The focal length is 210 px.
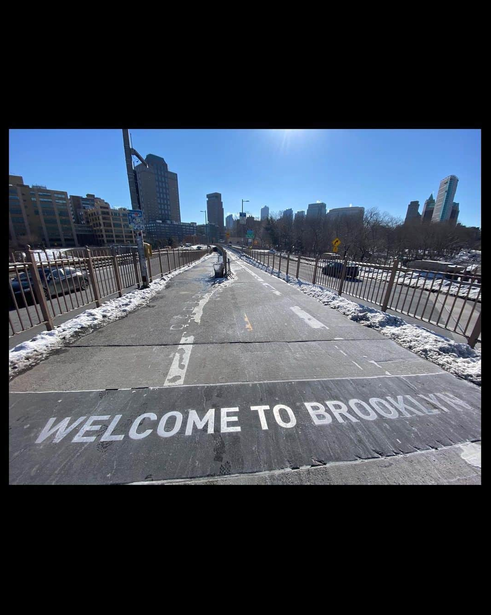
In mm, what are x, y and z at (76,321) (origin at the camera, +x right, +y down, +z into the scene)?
(-3917, 332, 4852)

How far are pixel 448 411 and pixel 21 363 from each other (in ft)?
19.8

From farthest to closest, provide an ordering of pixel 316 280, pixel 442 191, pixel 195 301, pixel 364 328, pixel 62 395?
pixel 442 191 → pixel 316 280 → pixel 195 301 → pixel 364 328 → pixel 62 395

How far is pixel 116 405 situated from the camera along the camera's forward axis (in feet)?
8.34

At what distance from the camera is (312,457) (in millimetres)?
1956

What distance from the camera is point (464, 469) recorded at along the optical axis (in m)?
1.87

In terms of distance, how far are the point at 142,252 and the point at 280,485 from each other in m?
9.31

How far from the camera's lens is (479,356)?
359cm

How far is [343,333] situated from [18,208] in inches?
3556

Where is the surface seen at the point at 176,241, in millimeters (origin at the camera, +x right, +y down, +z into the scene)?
(-21214, -20407, 64583)

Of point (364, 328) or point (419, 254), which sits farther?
point (419, 254)

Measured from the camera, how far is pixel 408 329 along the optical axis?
457cm

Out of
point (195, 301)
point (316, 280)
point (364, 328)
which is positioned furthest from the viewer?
point (316, 280)

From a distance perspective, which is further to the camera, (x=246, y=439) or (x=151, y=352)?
(x=151, y=352)

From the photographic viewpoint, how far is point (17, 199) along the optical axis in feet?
192

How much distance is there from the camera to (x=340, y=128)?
2247 millimetres

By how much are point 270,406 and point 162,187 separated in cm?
9519

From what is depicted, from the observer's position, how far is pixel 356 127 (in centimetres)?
224

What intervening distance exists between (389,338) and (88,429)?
17.1 ft

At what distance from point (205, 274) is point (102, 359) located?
10.4 m

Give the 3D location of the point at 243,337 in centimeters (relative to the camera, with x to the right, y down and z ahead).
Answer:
(-4, 64, 445)

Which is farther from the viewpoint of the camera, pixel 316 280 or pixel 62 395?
pixel 316 280

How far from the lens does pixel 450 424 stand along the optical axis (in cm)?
232
